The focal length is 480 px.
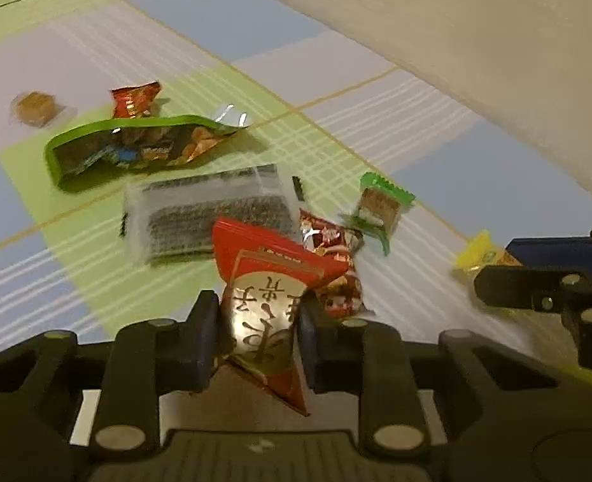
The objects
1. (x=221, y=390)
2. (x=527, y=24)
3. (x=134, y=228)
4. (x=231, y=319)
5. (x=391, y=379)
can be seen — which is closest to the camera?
(x=391, y=379)

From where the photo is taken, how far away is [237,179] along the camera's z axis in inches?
8.86

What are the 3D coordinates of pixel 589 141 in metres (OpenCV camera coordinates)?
(0.210, -0.063, 0.285)

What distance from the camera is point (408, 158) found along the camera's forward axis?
0.952 feet

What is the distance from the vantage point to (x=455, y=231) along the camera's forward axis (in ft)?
0.843

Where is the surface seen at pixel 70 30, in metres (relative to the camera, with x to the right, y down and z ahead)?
(-0.185, -0.171, 0.333)

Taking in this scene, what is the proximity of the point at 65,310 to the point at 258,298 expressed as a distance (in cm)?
9.9

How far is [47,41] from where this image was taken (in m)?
0.319

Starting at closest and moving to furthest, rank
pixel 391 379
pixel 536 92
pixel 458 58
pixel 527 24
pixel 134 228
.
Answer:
pixel 391 379
pixel 134 228
pixel 527 24
pixel 536 92
pixel 458 58

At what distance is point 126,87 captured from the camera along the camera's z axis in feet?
0.884

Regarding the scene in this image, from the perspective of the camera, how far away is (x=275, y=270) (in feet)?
0.512

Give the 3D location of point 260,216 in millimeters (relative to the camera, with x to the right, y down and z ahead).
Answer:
(-16, -11, 218)

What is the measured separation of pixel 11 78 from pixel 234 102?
16.7 cm

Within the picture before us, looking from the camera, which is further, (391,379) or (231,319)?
(231,319)

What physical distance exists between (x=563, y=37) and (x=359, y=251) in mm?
204

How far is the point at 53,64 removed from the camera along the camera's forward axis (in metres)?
0.300

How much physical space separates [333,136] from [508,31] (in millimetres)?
150

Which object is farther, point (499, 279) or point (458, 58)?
point (458, 58)

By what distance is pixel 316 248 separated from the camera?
0.211 metres

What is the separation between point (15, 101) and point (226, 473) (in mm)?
282

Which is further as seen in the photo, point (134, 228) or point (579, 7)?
point (579, 7)

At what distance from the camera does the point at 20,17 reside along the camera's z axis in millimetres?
338

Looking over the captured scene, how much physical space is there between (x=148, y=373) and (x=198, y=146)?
18.4cm
